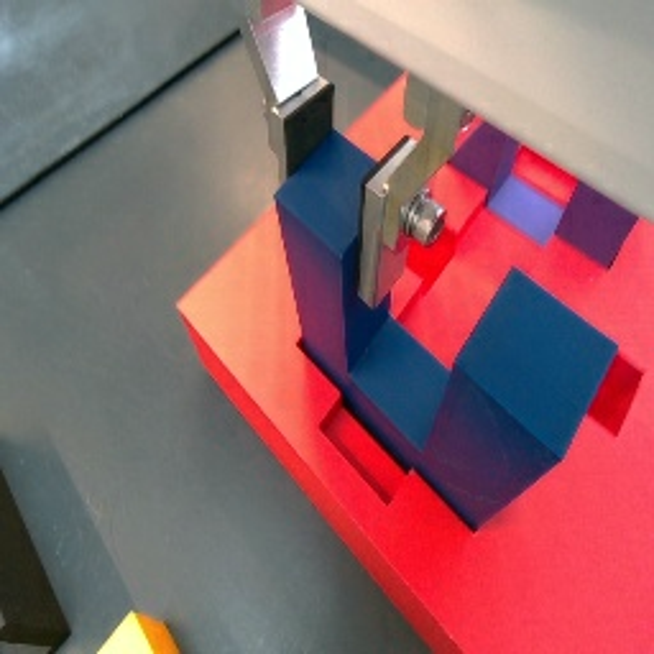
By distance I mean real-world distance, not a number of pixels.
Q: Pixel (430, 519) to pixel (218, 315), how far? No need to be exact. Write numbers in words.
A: One hundred twenty-nine millimetres.
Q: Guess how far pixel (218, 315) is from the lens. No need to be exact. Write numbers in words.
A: Two hundred fourteen millimetres.
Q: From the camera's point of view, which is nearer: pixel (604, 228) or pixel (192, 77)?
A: Pixel (604, 228).
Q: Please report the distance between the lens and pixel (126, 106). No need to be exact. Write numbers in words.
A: Three hundred seventy-seven millimetres.
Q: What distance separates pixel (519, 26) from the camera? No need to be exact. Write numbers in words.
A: Sixty-one millimetres.
